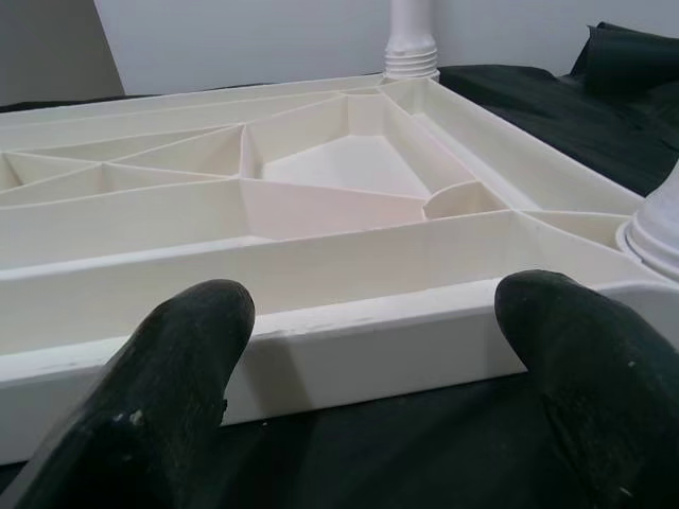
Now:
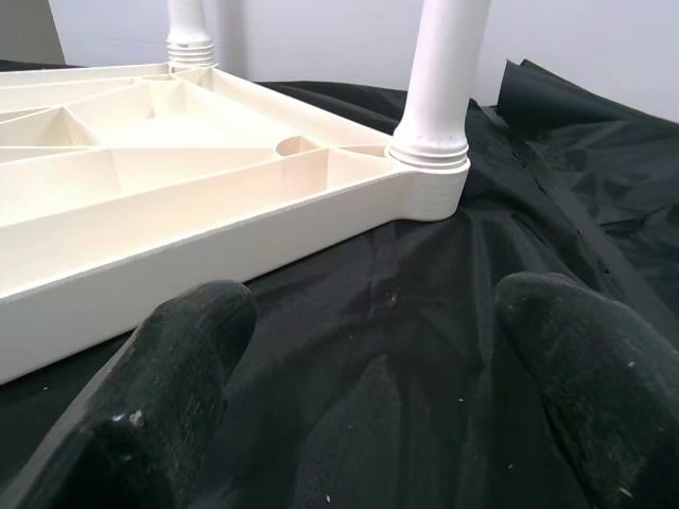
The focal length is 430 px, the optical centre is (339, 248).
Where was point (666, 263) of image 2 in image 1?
out of view
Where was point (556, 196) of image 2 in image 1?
out of view
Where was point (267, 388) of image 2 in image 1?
[498, 393]
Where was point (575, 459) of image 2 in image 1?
on the gripper
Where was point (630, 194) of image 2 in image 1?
out of view
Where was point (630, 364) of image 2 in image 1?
on the gripper
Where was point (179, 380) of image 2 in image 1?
on the gripper
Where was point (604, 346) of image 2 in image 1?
on the gripper
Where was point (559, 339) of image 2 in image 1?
on the gripper
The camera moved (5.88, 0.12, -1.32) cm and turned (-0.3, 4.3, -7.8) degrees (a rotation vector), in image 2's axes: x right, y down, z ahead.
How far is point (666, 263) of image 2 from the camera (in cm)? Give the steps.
Same point in image 1: out of view, so can't triangulate
Estimated depth ≈ 24.6 cm
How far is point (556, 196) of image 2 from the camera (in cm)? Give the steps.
Same point in image 1: out of view, so can't triangulate
Estimated depth ≈ 32.0 cm
